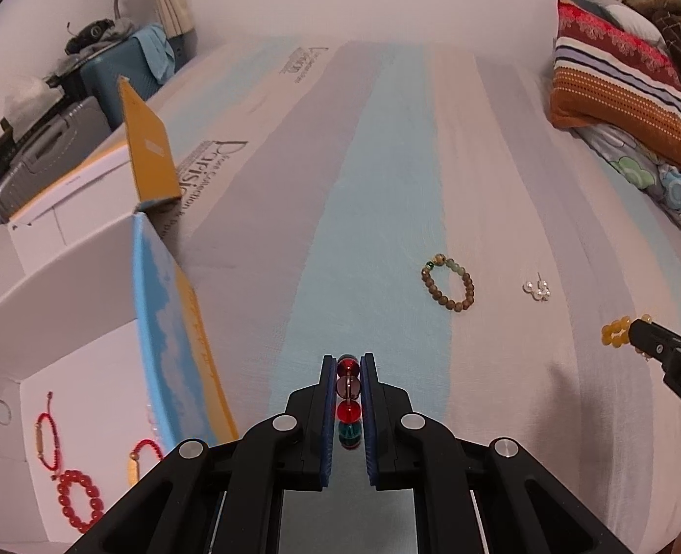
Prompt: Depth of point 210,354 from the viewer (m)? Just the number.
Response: 0.254

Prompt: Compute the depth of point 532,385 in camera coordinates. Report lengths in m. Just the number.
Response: 0.229

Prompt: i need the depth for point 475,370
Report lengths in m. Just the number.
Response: 0.241

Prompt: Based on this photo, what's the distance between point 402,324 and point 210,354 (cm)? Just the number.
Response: 18.0

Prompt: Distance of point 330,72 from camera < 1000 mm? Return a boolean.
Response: True

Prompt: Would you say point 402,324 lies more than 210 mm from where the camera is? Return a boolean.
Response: True

